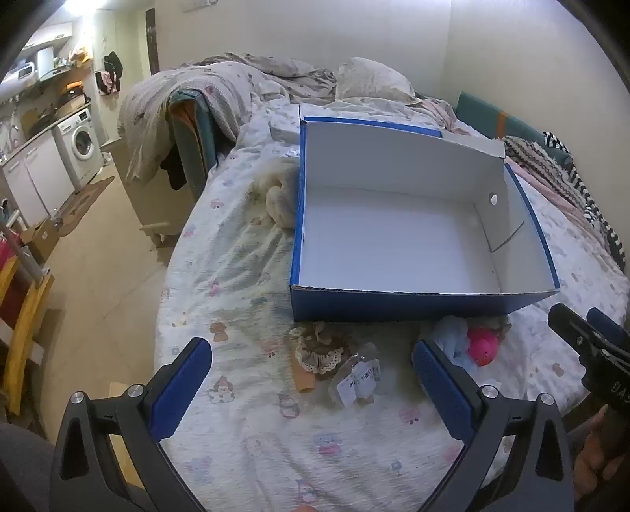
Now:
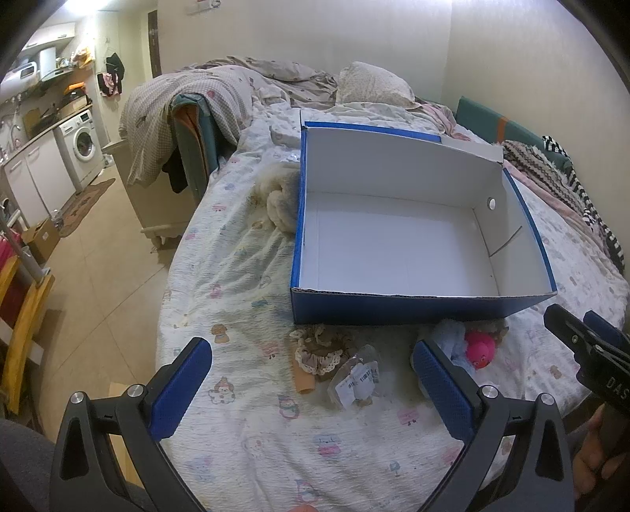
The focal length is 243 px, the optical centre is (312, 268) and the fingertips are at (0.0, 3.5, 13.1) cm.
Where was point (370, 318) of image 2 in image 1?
[371, 315]
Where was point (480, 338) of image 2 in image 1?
[483, 335]
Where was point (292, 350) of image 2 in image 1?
[292, 348]
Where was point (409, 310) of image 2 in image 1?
[411, 307]
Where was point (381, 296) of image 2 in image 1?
[382, 293]
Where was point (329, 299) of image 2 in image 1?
[330, 296]
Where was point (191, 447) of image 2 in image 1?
[189, 447]
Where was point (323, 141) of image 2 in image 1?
[323, 136]
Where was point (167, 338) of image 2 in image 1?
[165, 337]
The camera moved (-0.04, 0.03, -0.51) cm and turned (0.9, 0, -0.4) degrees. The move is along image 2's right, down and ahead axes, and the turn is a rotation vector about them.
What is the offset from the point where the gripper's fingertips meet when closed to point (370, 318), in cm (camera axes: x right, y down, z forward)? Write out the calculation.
Same point in image 1: (371, 315)
Lens distortion: small
With the camera's turn undone = (371, 315) rotated by (-0.9, 0, 0.4) degrees = (371, 319)
Parallax in x = 371 − 370 = 1 px, too small to triangulate
Depth by eye ≈ 25.1 cm
Right of the camera ≈ 6.2 cm
Down from the camera ≈ 5.4 cm
Offset = (right, down, depth) − fingertips = (6.2, 5.4, 25.1) − (0.0, 3.5, 13.1) = (6.2, 1.9, 12.0) cm
Between the fingers? no
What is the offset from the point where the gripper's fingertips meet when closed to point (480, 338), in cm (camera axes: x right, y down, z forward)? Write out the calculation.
Same point in image 1: (483, 335)
Lens distortion: too large to triangulate
Depth by eye ≈ 23.3 cm
Right of the camera ≈ 20.3 cm
Down from the camera ≈ 8.5 cm
Offset = (right, down, depth) − fingertips = (20.3, 8.5, 23.3) − (0.0, 3.5, 13.1) = (20.3, 5.0, 10.2) cm
Between the fingers? no
